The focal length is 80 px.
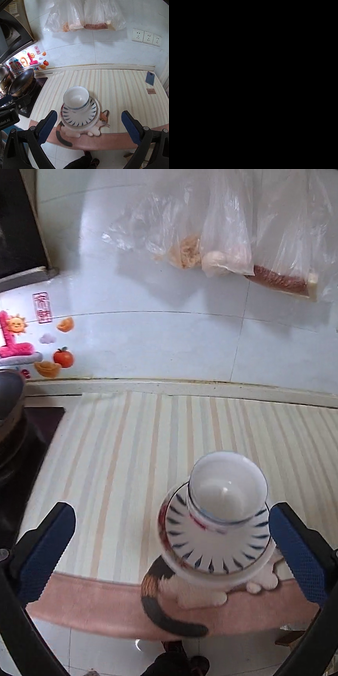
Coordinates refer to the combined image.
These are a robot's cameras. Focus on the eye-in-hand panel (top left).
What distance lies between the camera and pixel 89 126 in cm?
32.2

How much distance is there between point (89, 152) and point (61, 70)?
104.7cm

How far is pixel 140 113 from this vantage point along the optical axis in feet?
1.109

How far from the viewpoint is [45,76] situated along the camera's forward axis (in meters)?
0.714

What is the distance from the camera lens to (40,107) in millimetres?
478

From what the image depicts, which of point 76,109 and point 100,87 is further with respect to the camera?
point 100,87

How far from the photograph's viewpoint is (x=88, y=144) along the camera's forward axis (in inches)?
11.60

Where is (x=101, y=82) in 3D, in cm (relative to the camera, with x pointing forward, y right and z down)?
(53.9, 11.7, -1.4)

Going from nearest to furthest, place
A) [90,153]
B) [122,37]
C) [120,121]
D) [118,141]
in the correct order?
[118,141], [120,121], [122,37], [90,153]

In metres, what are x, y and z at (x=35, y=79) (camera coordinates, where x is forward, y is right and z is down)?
(0.610, -0.432, -0.046)

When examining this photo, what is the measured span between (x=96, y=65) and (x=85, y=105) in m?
0.387

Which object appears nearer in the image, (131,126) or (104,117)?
(131,126)

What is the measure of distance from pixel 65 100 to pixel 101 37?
43.6 centimetres

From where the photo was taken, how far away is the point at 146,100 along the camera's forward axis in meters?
0.379

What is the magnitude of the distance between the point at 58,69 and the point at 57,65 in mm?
38

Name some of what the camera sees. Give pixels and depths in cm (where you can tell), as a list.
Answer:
- striped mat (122,91): 46.1 cm
- steel pot (1,79)
- phone (149,78): 48.2 cm
- dark wok (22,83): 59.7 cm
- plain white plate (79,127): 32.7 cm
- white bowl (76,98): 39.7 cm

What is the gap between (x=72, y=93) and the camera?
385 millimetres

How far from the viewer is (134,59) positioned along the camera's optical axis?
0.519 metres
